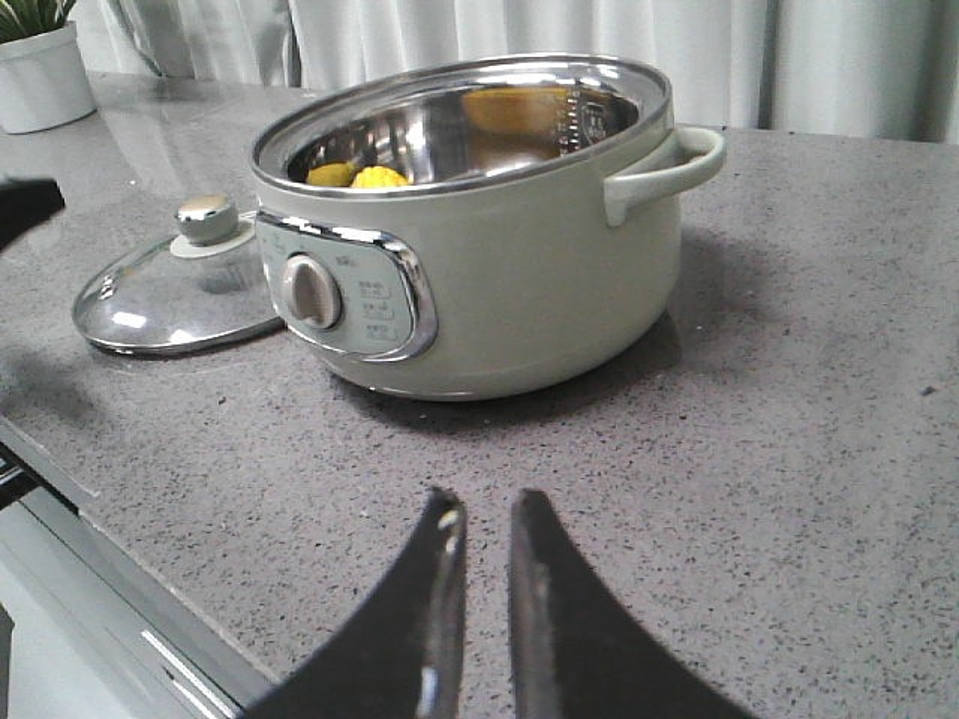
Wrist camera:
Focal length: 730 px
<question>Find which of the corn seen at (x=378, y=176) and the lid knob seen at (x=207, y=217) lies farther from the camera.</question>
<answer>the lid knob</answer>
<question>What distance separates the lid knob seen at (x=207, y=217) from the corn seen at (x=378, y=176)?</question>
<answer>~0.164 m</answer>
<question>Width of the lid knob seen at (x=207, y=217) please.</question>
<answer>~0.043 m</answer>
